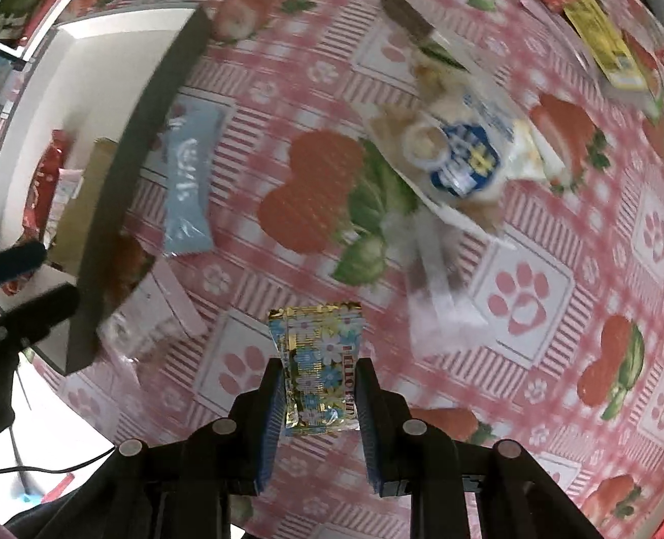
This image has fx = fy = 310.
(1) Looking at this photo, what's the depth of the spot at <373, 82>? (in inches) Round it. Use a full sentence.
Solution: The z-distance from the camera to the spot at <373, 82> is 8 inches.
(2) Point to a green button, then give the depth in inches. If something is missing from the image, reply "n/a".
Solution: n/a
